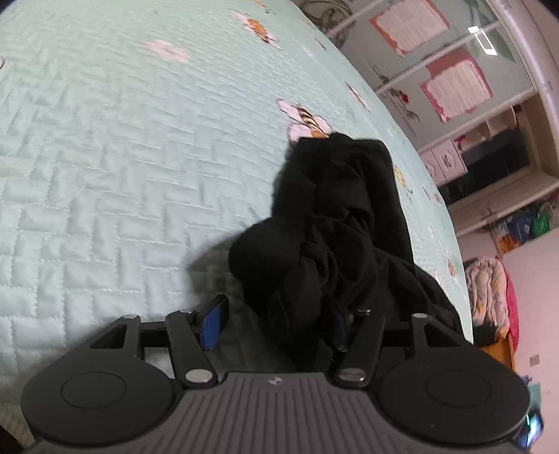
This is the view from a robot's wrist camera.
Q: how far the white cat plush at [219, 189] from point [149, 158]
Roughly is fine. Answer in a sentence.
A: This photo doesn't show any white cat plush.
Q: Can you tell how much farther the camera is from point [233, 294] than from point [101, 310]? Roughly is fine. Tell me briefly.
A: 7 centimetres, approximately.
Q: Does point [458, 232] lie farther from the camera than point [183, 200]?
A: yes
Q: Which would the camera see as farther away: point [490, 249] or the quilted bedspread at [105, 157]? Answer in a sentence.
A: It's point [490, 249].
